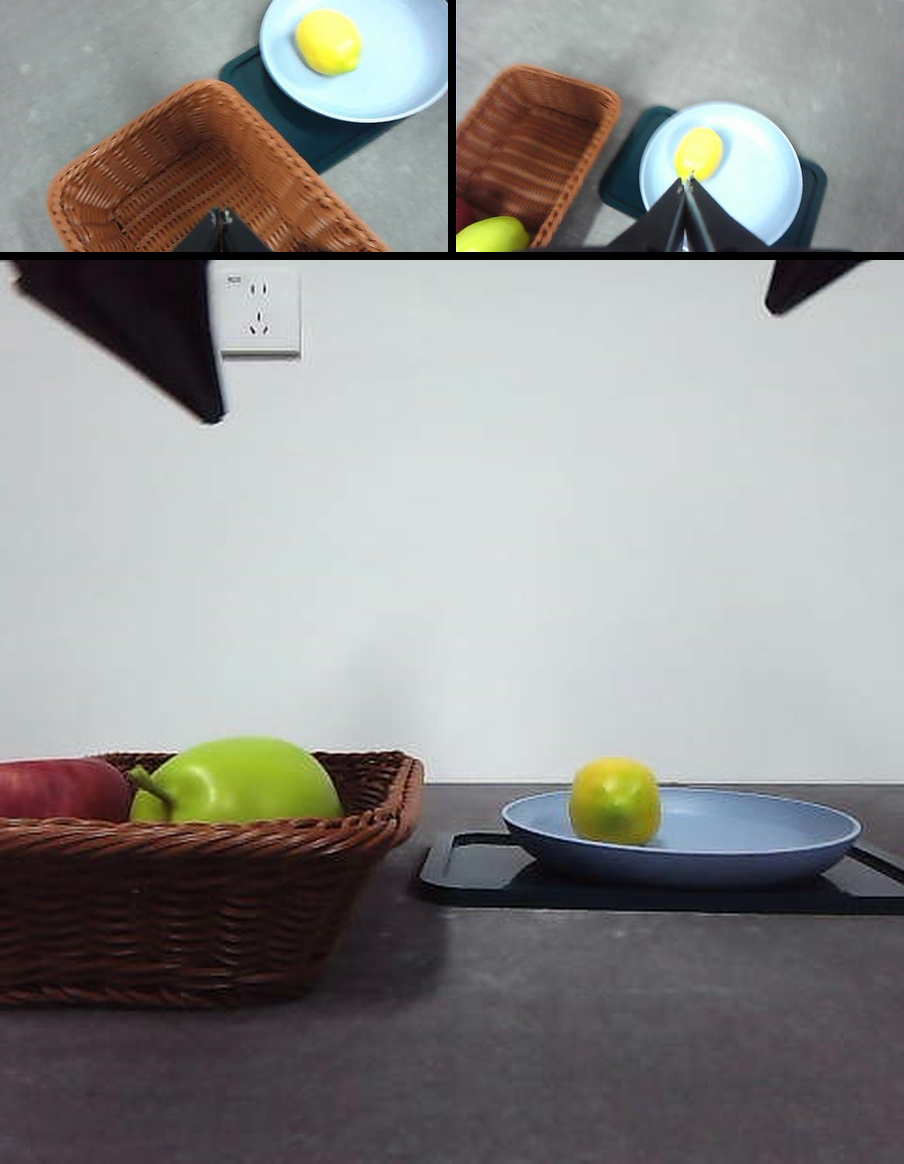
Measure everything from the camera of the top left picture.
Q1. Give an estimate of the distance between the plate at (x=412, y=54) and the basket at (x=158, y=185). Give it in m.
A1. About 0.308 m apart.

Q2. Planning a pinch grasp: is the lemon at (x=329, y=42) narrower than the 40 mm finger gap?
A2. no

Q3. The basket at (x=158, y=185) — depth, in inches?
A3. The depth is 15.0 in.

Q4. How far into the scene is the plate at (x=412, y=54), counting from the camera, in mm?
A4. It's roughly 409 mm from the lens.

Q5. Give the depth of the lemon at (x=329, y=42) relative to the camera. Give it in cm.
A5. Estimated at 37.7 cm.

